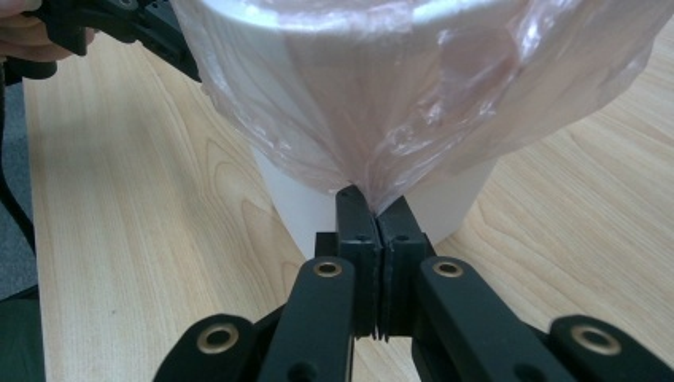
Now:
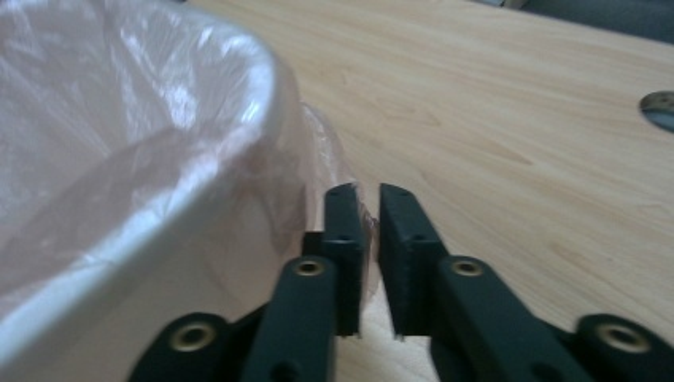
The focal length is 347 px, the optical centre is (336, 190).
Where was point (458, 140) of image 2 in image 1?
[610, 116]
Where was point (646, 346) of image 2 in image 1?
on the gripper
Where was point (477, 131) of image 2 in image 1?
[632, 112]
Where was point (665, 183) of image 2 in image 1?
out of view
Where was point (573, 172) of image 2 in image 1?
out of view
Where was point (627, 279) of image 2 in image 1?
out of view
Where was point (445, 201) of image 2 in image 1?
[592, 162]
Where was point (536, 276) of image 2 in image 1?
out of view
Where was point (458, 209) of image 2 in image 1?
[604, 171]
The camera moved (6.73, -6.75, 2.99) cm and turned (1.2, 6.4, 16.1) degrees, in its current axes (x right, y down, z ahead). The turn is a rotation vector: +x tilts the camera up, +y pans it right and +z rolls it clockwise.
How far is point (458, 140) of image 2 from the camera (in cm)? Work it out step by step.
Match in image 1: (610, 116)
Lens distortion: small
With the camera's turn undone = (610, 116) rotated by (-1.2, -6.4, -16.1) degrees = (524, 66)
Shift in y = 66 - 140 = -74 px
Pixels from centre = 66 - 190 = -124 px
Depth = (focal length * move down - pixels from centre * move ahead) / shift = (347 * (-6.75) - (-124) * 2.99) / (-74) = (-2342.25 - (-370.76)) / (-74) = -1971.49 / (-74) = 26.6 cm
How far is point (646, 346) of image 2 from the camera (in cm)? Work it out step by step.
Match in image 1: it moves with the camera, so can't triangulate
Depth by eye: about 5.3 cm
